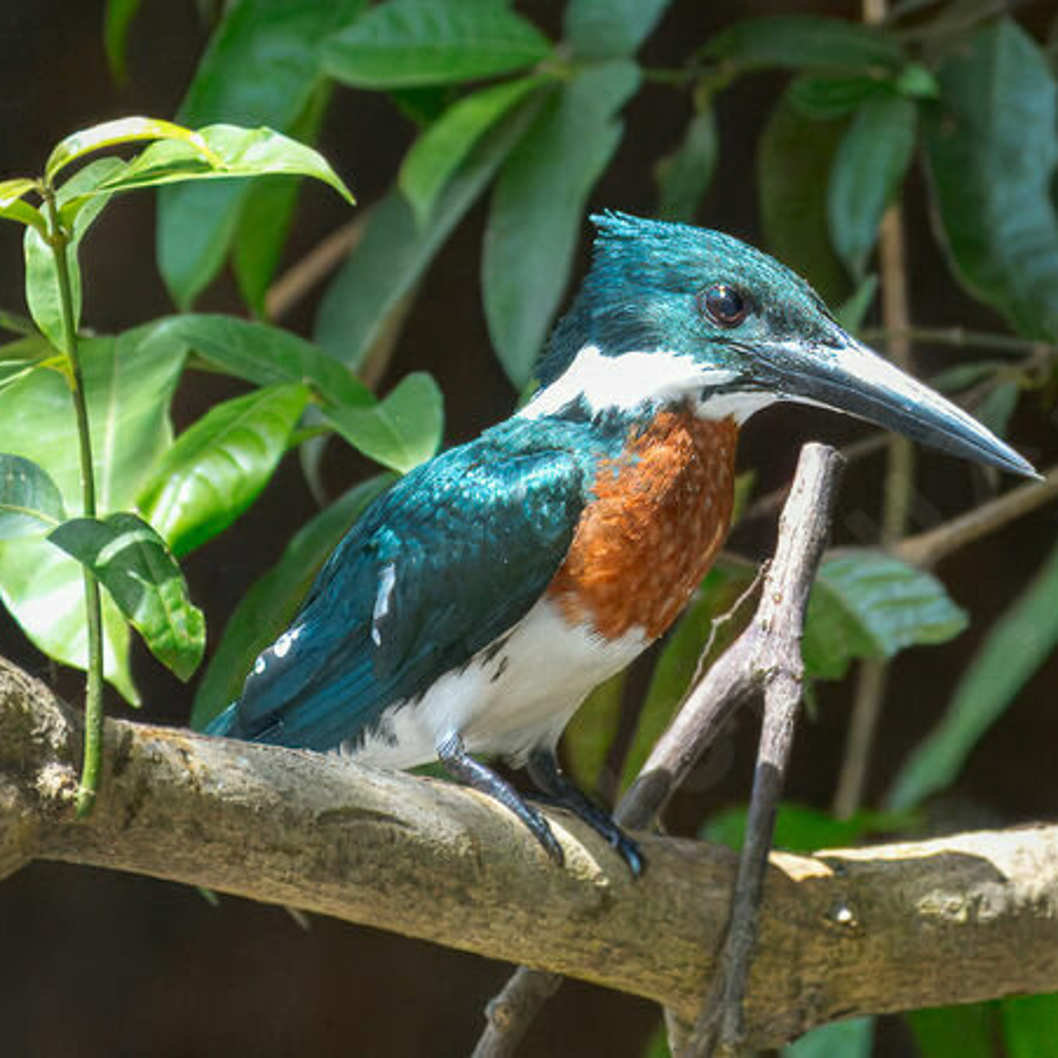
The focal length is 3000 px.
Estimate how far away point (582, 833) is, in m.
0.65
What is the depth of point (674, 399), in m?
0.67
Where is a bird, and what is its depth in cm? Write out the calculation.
Position in the image: (573, 521)
Endpoints: (299, 747), (812, 296)
Size in pixels = √((812 − 299)² + (747 − 296)²) = 683 px
Real size ≈ 15.2 cm
Distance = focal length × real size ÷ size in pixels = 3000 × 15.2 ÷ 683 = 66.8 cm
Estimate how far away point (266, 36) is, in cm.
84.7
